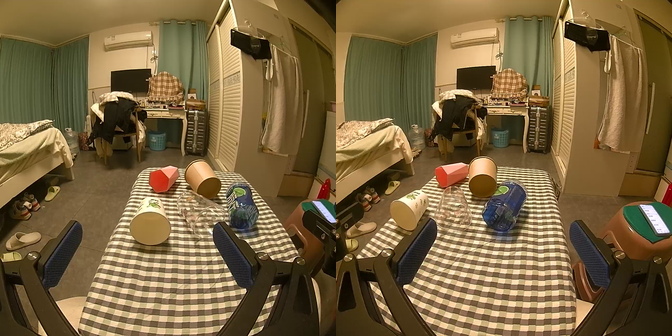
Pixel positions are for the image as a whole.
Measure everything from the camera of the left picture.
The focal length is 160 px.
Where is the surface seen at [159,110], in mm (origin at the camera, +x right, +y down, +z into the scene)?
(-106, -863, 2283)

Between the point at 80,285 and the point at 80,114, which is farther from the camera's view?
the point at 80,114

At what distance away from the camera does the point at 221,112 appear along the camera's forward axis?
1.862m

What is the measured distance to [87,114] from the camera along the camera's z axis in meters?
2.801

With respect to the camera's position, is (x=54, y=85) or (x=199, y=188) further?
(x=54, y=85)

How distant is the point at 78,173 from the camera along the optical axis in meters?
1.705

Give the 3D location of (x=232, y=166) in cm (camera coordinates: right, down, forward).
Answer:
(62.3, -2.7, 145.5)

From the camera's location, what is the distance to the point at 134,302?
0.153m

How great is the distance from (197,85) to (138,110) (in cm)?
129.5

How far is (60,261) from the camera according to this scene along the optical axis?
6.3 cm

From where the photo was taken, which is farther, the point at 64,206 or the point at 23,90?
the point at 23,90

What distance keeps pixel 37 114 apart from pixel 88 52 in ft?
5.353

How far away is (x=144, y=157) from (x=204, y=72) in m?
1.805

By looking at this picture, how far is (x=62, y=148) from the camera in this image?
1.284 metres

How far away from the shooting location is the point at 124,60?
2.347m

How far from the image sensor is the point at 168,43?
2193 mm

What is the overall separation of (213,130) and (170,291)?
2.307 meters

